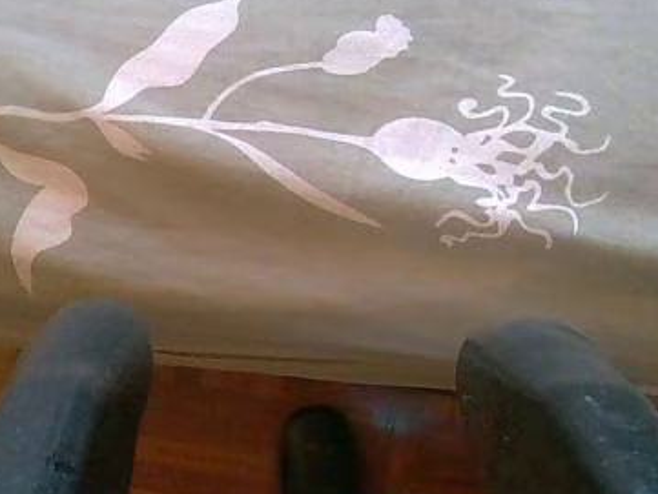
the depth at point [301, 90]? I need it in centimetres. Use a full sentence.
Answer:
From the viewpoint of this photo, point [301, 90] is 24 centimetres away.
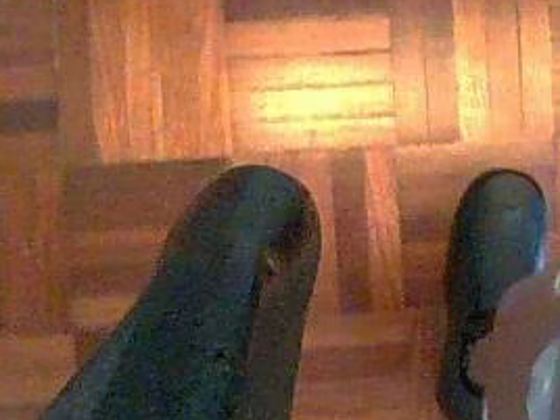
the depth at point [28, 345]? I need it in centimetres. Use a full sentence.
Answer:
From the viewpoint of this photo, point [28, 345] is 68 centimetres away.
